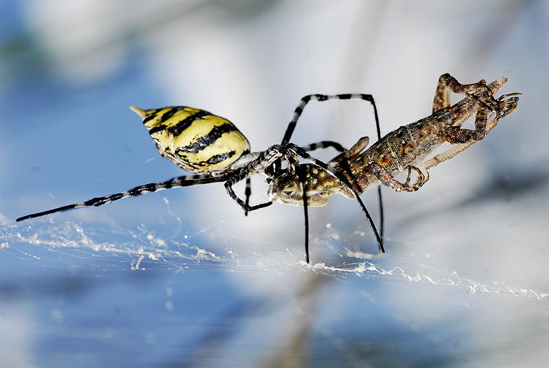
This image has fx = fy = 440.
| est. length of the spider (m) | 0.045 |
